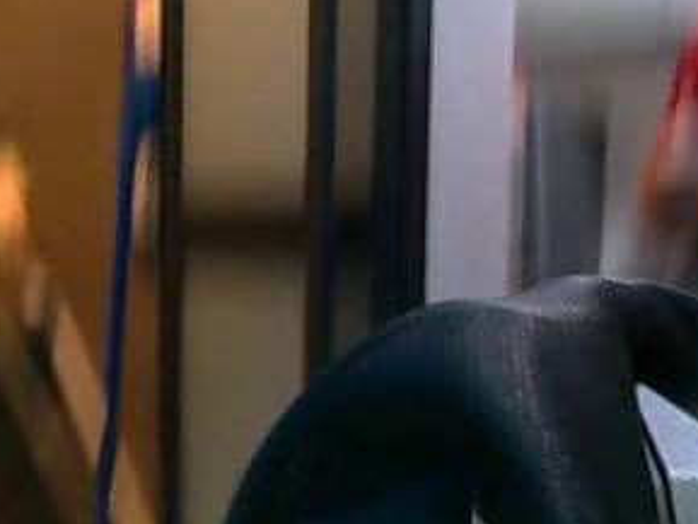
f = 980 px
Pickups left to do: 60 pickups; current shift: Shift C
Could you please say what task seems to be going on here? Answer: It may involve handling the dark, fabric-like item in front, though the photo does not show the task clearly.
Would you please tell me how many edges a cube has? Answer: A cube has twelve edges.
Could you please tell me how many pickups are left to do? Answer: 60 pickups
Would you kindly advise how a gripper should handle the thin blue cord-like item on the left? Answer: Please hold it lightly and avoid pulling it sharply, as it may be attached to something.
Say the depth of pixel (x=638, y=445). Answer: About 3 inches.
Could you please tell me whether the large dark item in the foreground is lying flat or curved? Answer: It is curved, rising into a rounded arch.
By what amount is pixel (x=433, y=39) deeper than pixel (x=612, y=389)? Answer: About 39 inches.
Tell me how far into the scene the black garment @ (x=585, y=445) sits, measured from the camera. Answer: About 3 inches.
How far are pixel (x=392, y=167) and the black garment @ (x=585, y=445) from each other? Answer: About 39 inches.
